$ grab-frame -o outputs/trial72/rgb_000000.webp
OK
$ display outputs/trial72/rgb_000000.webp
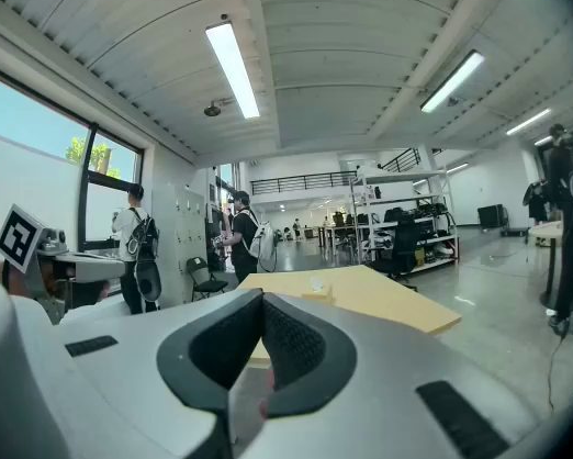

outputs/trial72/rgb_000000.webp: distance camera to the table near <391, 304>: 70.0 cm.
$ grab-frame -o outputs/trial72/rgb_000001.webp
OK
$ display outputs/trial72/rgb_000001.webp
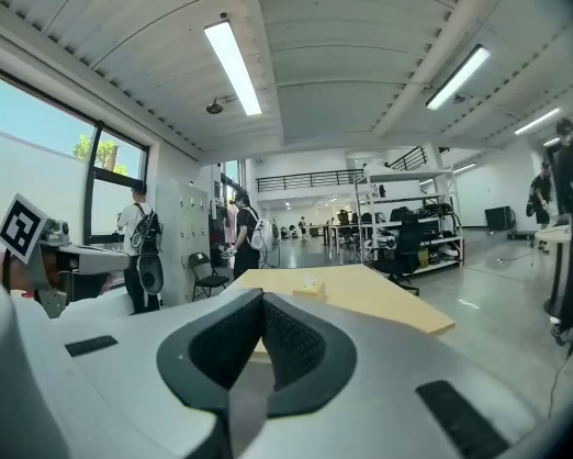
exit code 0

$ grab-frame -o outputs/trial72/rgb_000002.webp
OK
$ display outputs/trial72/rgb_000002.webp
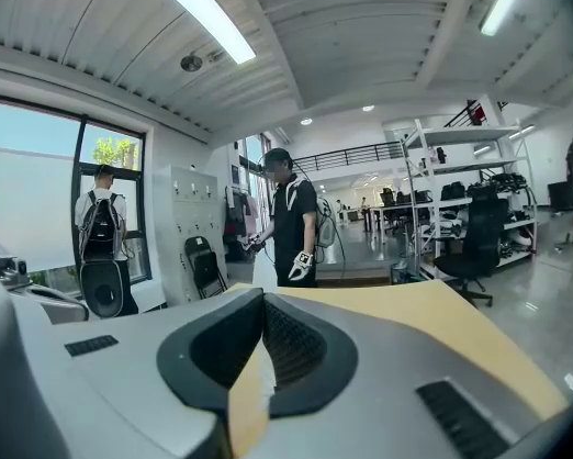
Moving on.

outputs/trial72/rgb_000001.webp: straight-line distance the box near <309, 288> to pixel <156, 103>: 266.5 cm.
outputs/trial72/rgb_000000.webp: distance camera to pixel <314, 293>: 73.6 cm.
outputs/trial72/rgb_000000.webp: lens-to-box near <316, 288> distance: 79.2 cm.
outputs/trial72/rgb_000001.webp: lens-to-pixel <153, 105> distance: 141.7 cm.
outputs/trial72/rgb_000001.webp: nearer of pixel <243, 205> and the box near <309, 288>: The box near <309, 288>.
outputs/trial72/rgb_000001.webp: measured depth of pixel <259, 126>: 242.5 cm.
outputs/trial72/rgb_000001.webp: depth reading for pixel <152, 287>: 137.2 cm.
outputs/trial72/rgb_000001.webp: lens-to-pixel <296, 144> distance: 288.2 cm.
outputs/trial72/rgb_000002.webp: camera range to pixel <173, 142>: 193.7 cm.
